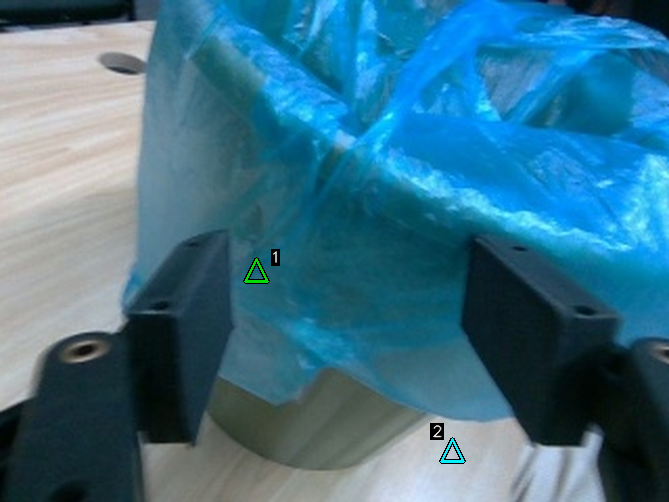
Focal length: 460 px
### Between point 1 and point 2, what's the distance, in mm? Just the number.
223

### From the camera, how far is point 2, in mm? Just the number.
293

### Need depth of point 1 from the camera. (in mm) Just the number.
134

